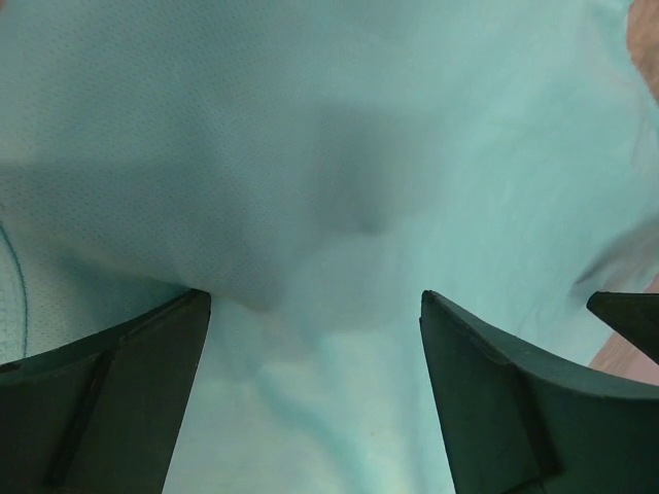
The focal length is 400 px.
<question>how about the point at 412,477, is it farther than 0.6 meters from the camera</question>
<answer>No.</answer>
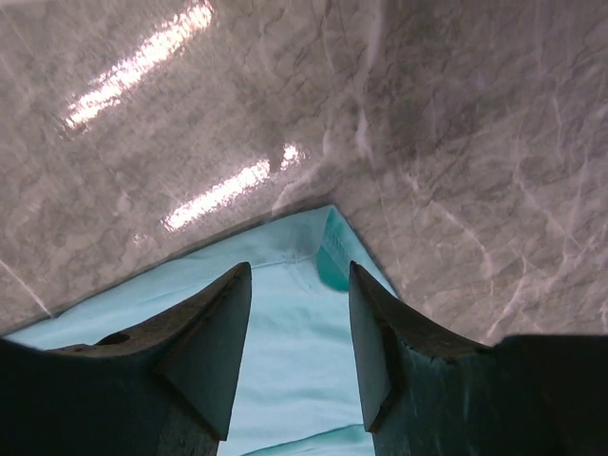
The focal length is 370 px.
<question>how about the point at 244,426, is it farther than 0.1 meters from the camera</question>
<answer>Yes.</answer>
